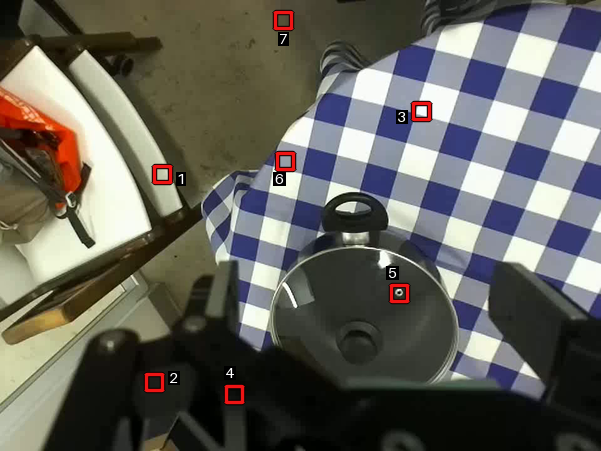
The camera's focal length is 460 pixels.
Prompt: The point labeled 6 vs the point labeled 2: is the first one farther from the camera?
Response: yes

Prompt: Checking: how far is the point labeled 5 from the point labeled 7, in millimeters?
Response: ~1018 millimetres

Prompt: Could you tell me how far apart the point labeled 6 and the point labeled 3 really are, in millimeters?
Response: ~202 millimetres

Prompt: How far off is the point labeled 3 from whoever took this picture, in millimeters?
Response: ~629 millimetres

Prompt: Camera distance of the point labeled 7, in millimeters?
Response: ~1329 millimetres

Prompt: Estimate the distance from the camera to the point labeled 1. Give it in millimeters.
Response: ~1096 millimetres

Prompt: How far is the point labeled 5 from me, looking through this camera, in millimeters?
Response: ~590 millimetres

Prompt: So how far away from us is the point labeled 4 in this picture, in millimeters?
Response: ~95 millimetres

